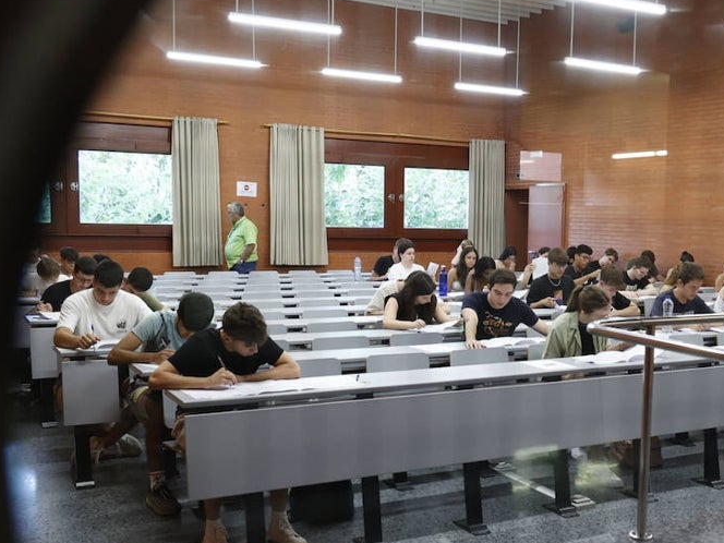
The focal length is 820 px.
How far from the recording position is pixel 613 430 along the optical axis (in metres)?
4.16

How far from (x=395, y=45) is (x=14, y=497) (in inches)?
554

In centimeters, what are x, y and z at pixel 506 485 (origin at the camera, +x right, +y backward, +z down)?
(80, -445, 119)

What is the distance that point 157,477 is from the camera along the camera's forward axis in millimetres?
4180

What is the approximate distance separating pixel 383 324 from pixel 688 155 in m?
6.90

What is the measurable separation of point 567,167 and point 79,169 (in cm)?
746

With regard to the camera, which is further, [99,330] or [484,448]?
[99,330]

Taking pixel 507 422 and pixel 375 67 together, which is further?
pixel 375 67

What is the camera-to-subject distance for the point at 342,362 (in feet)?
15.8

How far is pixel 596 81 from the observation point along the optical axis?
12691 millimetres

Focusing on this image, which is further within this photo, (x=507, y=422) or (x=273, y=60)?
(x=273, y=60)

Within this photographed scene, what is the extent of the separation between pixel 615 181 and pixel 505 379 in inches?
360

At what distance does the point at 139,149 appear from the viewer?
41.7 ft

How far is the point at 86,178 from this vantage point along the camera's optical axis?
40.4ft

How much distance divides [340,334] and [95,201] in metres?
7.87

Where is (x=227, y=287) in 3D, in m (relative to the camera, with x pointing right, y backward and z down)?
(-1.49, -9.46, 0.19)

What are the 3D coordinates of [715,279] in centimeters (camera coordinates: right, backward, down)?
(467, -1047, 10)

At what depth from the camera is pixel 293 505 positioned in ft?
13.1

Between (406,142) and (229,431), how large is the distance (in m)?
11.4

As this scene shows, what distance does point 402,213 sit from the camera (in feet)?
47.1

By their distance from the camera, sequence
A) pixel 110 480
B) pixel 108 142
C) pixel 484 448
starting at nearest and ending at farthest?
pixel 484 448 < pixel 110 480 < pixel 108 142

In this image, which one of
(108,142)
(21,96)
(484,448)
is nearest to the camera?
(21,96)

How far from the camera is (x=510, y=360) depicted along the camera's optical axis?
5126mm
